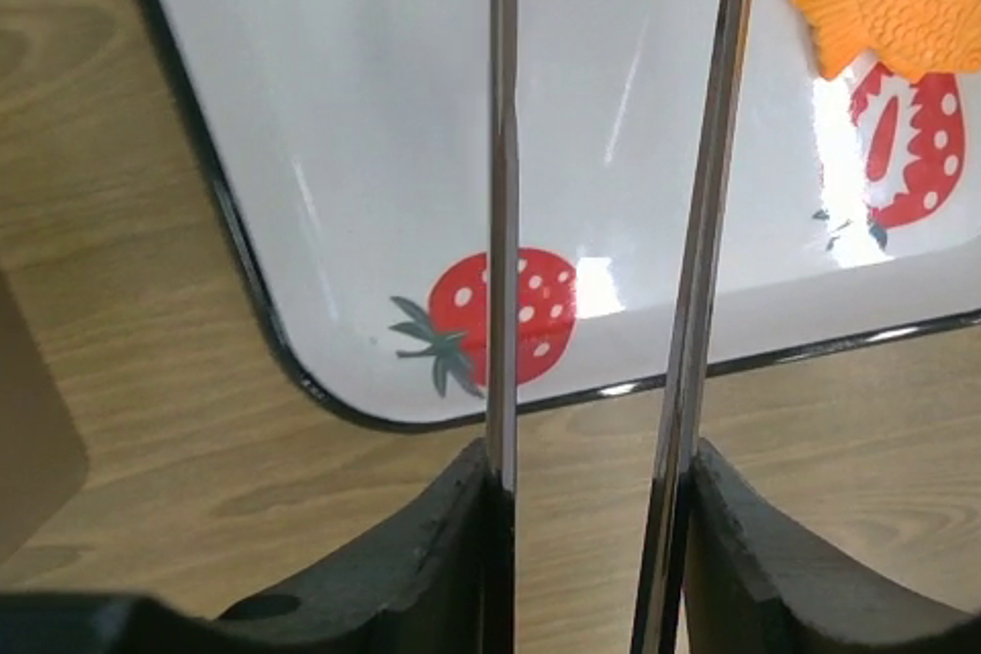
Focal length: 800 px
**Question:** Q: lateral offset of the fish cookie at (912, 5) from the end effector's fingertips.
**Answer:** 8.9 cm right

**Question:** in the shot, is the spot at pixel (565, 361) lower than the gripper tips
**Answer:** no

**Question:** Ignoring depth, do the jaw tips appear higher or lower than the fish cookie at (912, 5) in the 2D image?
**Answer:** lower

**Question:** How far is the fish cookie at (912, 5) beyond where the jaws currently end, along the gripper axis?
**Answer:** 13.3 cm

